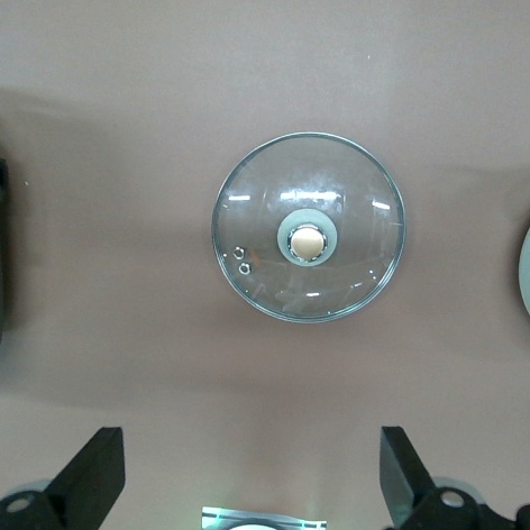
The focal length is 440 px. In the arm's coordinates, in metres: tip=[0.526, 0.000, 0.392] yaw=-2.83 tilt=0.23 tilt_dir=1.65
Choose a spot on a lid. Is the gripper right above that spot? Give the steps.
Lid: at (308, 217)
Spot straight below the gripper: (288, 231)
Error right in the picture ≈ 0.024 m
Error up in the picture ≈ 0.014 m
Picture right, in the arm's axes = (cos(yaw), sin(yaw)) = (cos(-2.83), sin(-2.83)) = (-0.952, -0.307)
Picture up, in the arm's axes = (-sin(yaw), cos(yaw)) = (0.307, -0.952)
Move = error right · picture right + error up · picture up = 0.024 · (-0.952, -0.307) + 0.014 · (0.307, -0.952) = (-0.019, -0.021) m
Goal = tip + move = (0.526, 0.000) + (-0.019, -0.021) = (0.507, -0.021) m
Distance to move = √((-0.019)² + (-0.021)²) = 0.028 m
Lined up (within 0.02 m)? 0.028 ≥ 0.02, so no
